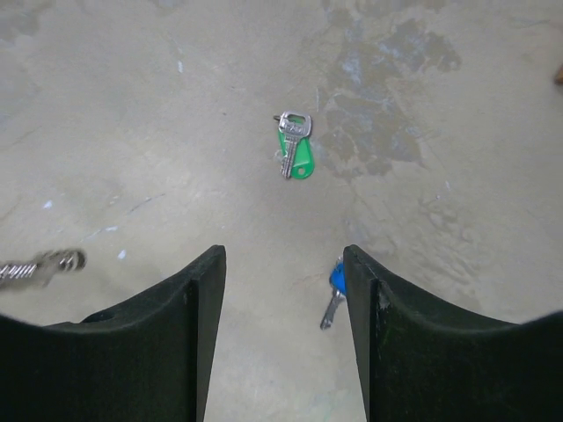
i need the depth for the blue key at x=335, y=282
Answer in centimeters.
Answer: 26.4
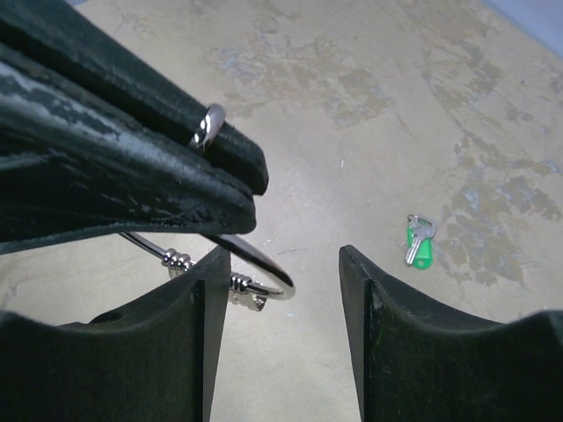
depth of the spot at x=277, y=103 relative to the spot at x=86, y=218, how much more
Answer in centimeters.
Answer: 34.0
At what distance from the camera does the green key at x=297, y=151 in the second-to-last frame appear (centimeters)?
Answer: 27.3
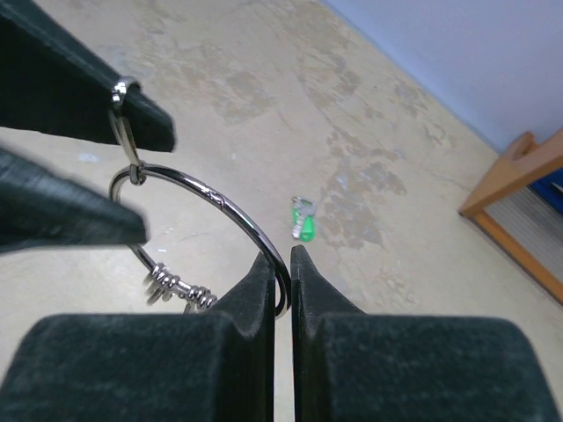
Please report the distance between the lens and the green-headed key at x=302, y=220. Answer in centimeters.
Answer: 40.3
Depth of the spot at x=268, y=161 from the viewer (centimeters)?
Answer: 42.9
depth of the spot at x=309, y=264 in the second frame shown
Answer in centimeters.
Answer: 33.2
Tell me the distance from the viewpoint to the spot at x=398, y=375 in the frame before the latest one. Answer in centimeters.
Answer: 7.1
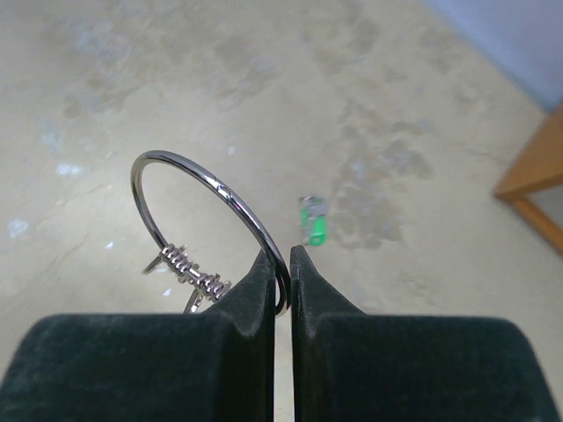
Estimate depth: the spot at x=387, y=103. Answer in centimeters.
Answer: 40.7
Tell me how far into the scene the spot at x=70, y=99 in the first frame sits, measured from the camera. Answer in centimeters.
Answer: 27.7
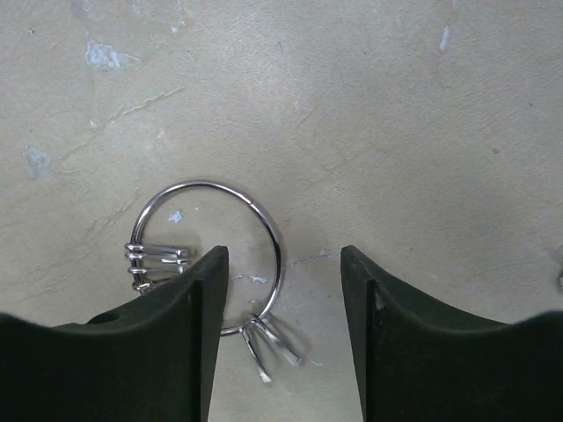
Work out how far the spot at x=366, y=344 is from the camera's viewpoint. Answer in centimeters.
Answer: 10.3
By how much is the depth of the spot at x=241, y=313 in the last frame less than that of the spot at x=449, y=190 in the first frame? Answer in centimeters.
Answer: 8.7
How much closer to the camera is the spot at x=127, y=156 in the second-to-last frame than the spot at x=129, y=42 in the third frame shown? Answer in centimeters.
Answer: 10.6
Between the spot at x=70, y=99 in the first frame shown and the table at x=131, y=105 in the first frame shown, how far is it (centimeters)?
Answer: 5.0
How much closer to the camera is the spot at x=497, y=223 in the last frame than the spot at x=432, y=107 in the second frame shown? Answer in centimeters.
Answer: 24.8
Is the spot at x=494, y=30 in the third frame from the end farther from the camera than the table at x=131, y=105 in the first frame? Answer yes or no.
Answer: yes
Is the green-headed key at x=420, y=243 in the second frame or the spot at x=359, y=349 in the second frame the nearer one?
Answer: spot at x=359, y=349 in the second frame
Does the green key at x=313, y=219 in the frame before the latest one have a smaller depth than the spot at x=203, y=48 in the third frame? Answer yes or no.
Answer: yes
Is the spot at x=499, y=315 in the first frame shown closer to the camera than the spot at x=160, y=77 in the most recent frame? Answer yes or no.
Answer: no
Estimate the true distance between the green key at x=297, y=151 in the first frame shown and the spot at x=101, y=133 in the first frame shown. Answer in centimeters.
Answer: 15.8
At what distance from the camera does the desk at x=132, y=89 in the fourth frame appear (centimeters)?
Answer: 36.5
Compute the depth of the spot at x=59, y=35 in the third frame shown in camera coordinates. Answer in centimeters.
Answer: 8.7
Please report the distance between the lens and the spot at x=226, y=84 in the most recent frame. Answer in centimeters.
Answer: 16.4
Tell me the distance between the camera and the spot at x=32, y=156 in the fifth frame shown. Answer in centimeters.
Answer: 18.8
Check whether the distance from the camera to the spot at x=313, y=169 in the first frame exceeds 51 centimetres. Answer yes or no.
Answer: no
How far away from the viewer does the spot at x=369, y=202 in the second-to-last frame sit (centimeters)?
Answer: 37.7
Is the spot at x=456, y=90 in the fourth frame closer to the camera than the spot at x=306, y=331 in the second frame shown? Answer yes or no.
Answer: no
